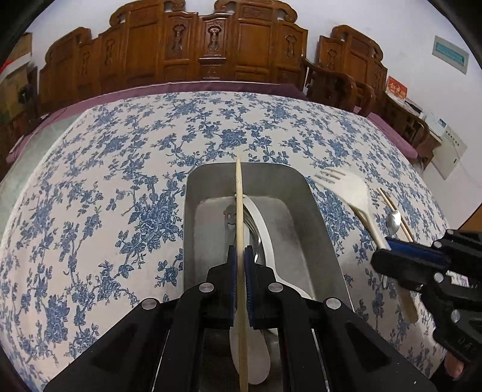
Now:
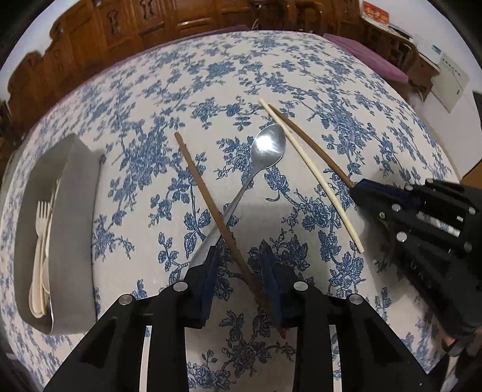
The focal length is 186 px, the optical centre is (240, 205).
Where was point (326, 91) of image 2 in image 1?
[397, 184]
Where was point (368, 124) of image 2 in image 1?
[417, 208]
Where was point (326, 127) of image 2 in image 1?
[404, 211]
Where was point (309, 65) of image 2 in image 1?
[382, 159]
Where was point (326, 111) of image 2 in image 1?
[402, 200]
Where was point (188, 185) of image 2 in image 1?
[369, 240]
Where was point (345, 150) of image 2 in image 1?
[413, 226]
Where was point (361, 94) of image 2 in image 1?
[410, 186]
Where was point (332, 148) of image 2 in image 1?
[409, 224]
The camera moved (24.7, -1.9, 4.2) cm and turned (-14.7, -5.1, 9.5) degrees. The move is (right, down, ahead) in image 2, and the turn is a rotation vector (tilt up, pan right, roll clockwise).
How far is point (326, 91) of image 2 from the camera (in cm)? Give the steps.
Same point in image 1: (397, 184)
Lens distortion: too large to triangulate
Estimated depth ≈ 20.7 cm
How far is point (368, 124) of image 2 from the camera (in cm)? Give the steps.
Same point in image 1: (417, 208)
Lens distortion: too large to triangulate
Estimated depth ≈ 18.2 cm
